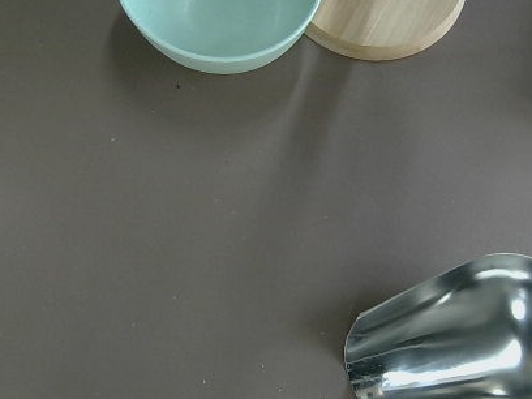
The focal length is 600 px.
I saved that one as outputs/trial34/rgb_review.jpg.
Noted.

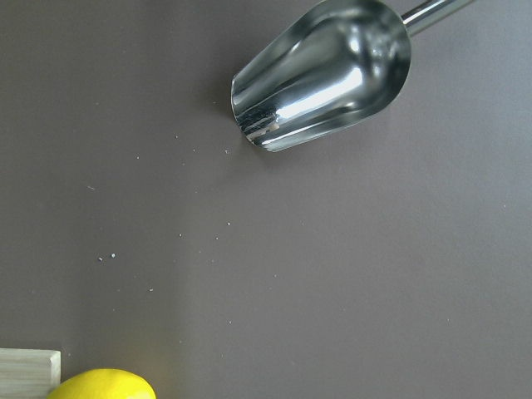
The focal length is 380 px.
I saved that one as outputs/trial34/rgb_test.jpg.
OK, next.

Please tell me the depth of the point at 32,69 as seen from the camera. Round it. 13 inches
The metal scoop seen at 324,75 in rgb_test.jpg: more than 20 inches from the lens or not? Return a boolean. false
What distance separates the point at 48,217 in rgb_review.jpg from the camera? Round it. 16 inches
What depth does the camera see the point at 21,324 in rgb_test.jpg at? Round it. 13 inches
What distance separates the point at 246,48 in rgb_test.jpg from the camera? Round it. 13 inches
